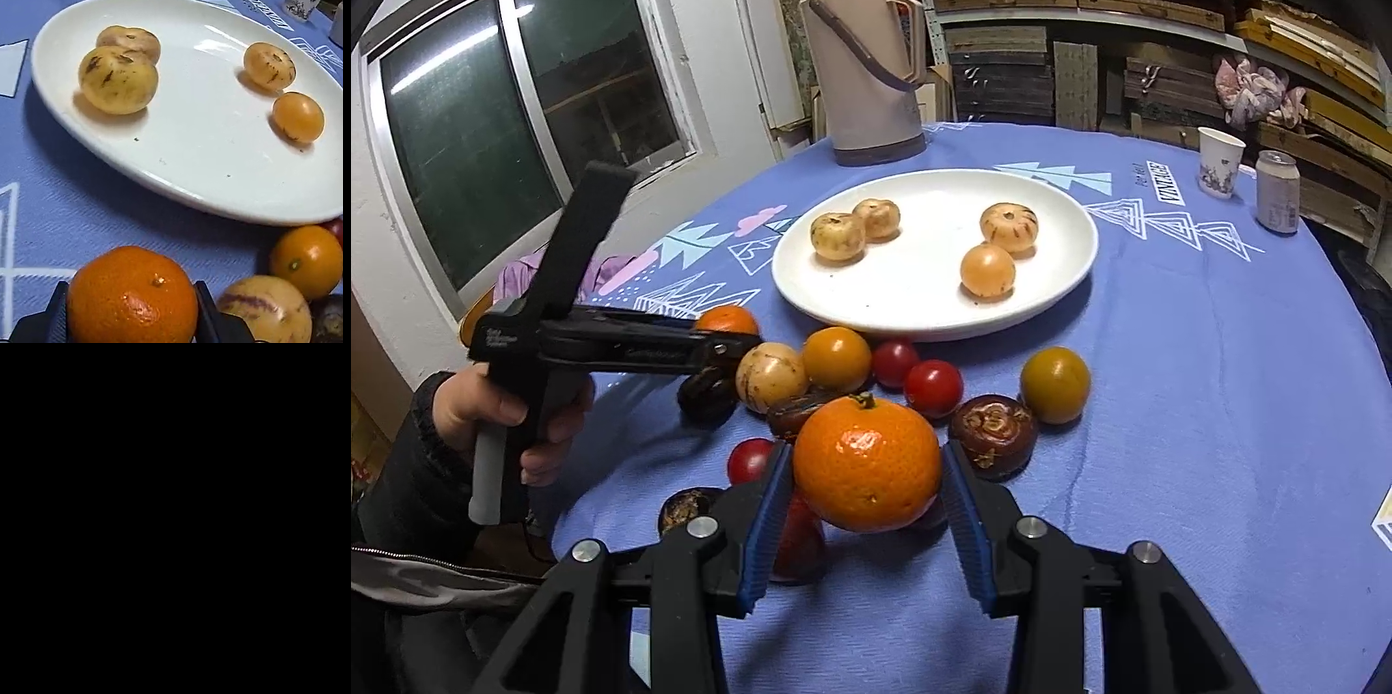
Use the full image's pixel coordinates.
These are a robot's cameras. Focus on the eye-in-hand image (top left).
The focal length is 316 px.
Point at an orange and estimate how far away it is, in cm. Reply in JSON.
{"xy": [134, 310], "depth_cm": 9.0}
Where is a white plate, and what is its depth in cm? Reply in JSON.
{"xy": [234, 179], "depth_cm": 17.4}
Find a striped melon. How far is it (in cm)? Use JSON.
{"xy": [269, 317], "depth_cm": 10.3}
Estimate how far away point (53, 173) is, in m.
0.164
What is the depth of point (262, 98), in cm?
23.1
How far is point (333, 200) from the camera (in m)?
0.155
